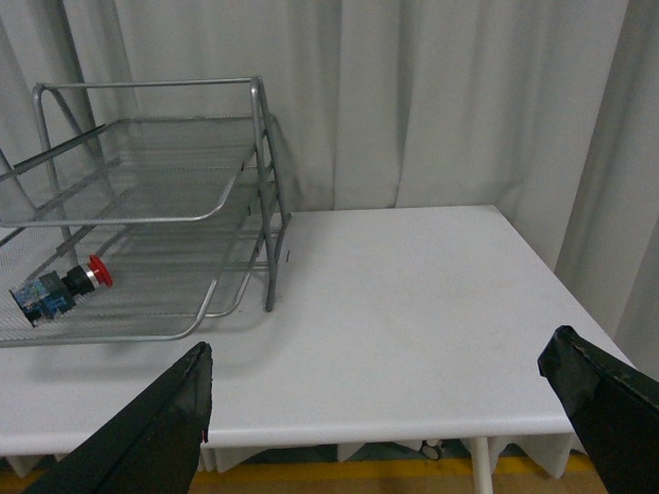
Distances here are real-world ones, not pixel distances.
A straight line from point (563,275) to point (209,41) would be 780 mm long.
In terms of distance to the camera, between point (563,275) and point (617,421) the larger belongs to point (563,275).
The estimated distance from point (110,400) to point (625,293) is 822 mm.
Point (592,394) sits 84 mm from the camera.
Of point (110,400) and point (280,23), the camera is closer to point (110,400).
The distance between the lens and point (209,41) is 604 mm.
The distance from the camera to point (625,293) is 730 mm.
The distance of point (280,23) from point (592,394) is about 637 mm.
